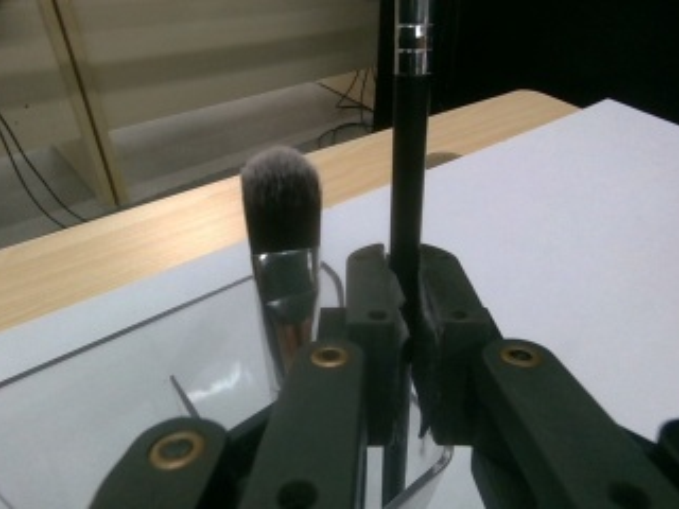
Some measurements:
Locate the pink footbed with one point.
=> I can't find the pink footbed in this picture.
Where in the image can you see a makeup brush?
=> (283,249)
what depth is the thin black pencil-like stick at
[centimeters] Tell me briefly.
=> About 8.8 centimetres from the camera.
